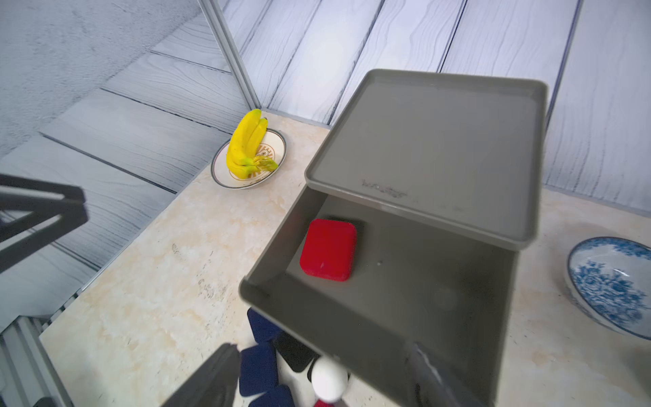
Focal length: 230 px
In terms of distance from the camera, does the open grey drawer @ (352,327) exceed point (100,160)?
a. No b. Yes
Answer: a. No
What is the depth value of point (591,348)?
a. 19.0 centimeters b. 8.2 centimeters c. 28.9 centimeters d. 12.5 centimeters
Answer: c. 28.9 centimeters
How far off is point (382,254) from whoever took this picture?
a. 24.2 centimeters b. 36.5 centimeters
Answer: a. 24.2 centimeters
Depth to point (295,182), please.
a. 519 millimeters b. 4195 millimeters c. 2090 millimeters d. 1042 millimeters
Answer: a. 519 millimeters
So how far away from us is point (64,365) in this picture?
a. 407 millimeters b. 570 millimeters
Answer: a. 407 millimeters
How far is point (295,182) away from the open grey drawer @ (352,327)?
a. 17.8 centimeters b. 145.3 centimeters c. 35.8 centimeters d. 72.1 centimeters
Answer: c. 35.8 centimeters
